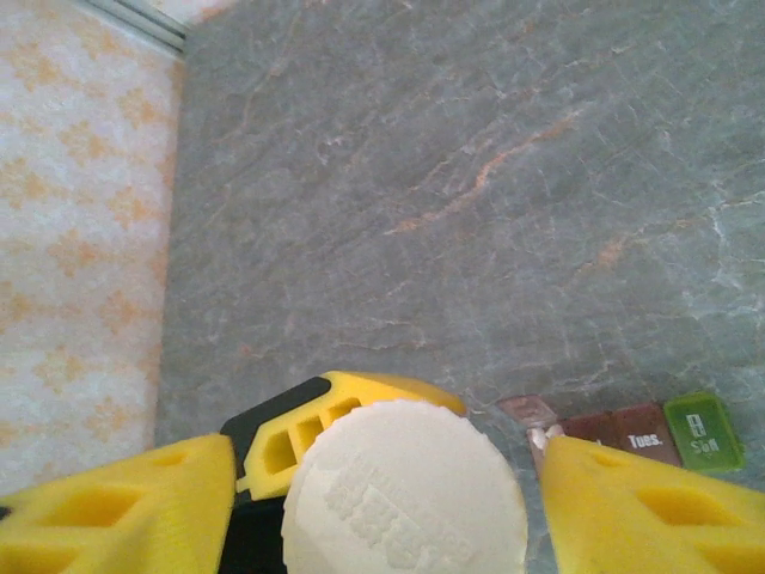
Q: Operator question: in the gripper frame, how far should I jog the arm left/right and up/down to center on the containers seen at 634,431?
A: Right by 14.5 centimetres; down by 12.5 centimetres.
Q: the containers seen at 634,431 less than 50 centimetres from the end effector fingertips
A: Yes.
